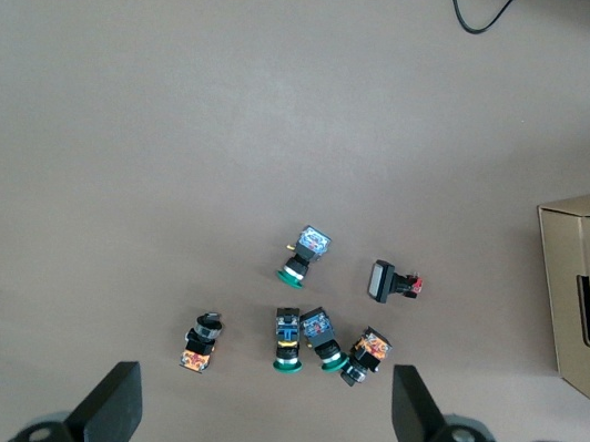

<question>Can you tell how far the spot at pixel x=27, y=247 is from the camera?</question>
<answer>0.567 m.</answer>
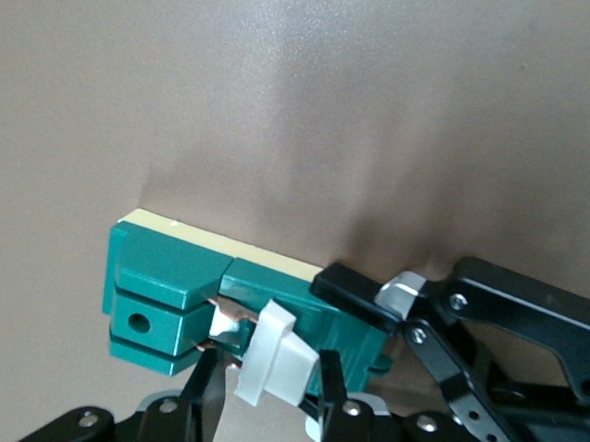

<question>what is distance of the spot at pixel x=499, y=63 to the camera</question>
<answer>Its depth is about 0.149 m.</answer>
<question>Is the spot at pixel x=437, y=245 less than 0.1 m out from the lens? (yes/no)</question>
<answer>no</answer>
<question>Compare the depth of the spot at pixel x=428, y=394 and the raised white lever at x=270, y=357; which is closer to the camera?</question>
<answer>The raised white lever at x=270, y=357 is closer.</answer>
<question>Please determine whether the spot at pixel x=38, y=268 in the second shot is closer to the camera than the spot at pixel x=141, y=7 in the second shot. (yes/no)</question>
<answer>no</answer>
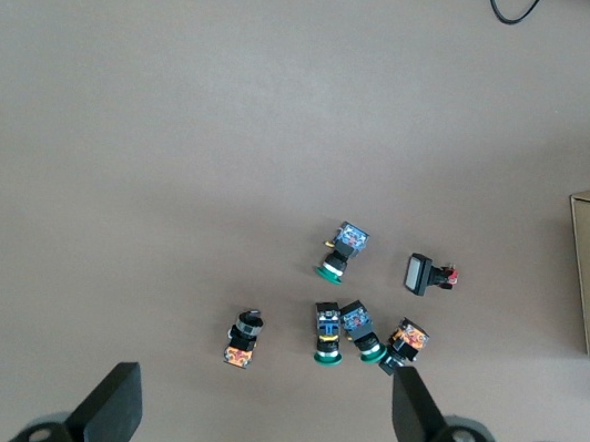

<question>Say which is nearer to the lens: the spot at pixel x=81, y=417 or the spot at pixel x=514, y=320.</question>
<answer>The spot at pixel x=81, y=417, I think.</answer>
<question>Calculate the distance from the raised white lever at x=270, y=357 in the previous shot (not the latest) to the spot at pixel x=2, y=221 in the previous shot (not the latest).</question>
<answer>About 0.154 m, straight-line.</answer>
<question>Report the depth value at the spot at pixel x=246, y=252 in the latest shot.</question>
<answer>Roughly 0.575 m from the viewpoint.</answer>
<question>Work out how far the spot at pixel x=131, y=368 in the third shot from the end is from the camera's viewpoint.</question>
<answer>0.141 m from the camera.</answer>
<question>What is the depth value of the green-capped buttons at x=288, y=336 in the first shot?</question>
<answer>Depth: 0.544 m.</answer>
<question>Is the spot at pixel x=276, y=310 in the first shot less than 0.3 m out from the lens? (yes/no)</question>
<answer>no</answer>
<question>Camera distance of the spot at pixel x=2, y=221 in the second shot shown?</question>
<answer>Estimated at 0.210 m.</answer>
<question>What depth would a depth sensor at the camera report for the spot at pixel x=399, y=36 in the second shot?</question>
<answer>It's roughly 0.152 m from the lens.</answer>
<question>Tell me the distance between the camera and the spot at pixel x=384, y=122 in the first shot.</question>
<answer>Its depth is about 0.551 m.</answer>
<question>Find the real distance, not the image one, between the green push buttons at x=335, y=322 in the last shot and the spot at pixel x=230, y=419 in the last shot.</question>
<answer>Best guess: 0.218 m.</answer>
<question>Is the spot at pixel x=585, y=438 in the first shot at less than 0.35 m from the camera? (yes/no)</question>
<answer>no</answer>
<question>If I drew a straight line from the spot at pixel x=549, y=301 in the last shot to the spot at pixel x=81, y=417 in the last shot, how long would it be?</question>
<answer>Just about 0.634 m.</answer>
